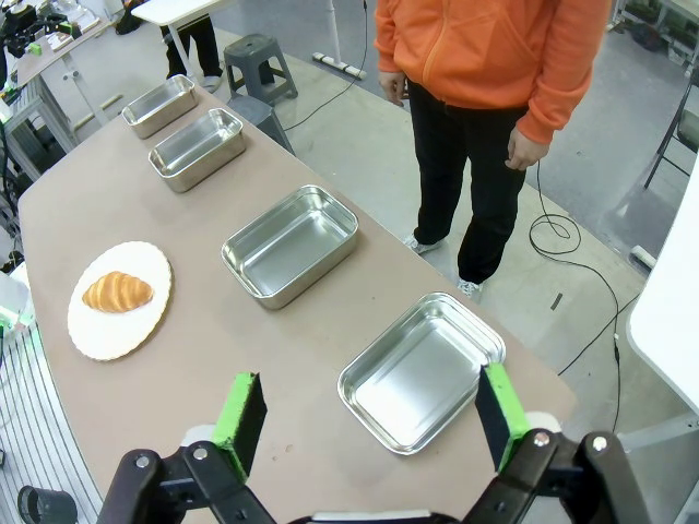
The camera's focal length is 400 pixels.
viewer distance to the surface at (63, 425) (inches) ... 25.0
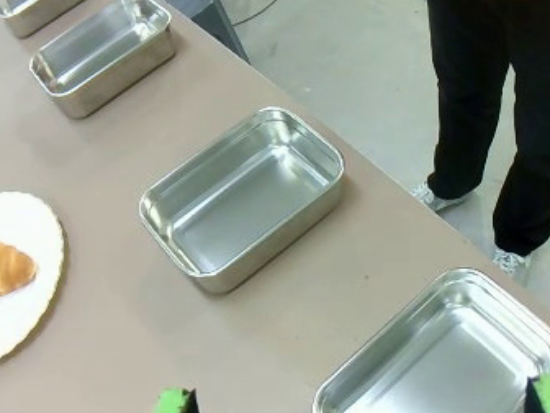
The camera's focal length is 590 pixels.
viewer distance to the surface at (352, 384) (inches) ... 17.8
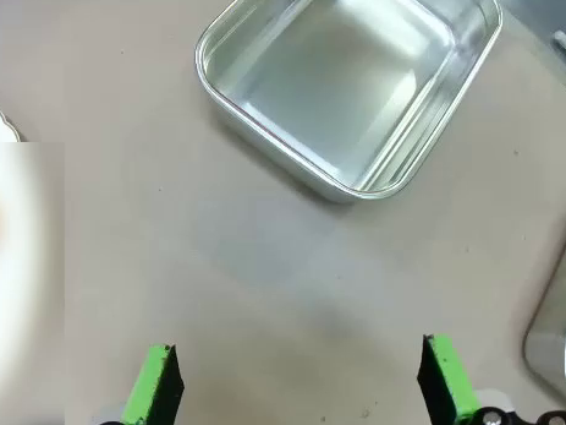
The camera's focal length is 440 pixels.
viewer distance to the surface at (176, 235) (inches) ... 9.6
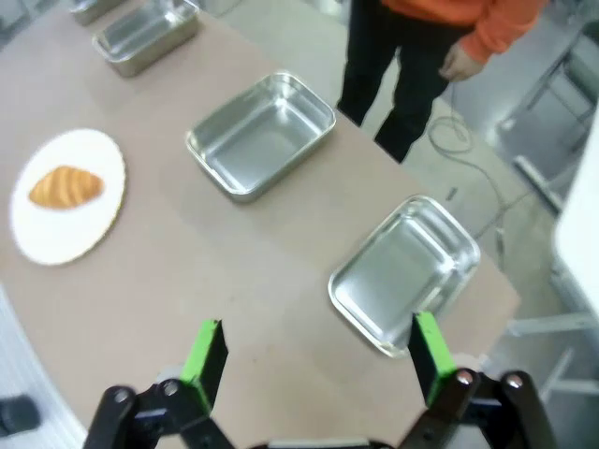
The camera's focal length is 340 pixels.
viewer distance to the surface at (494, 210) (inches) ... 55.9
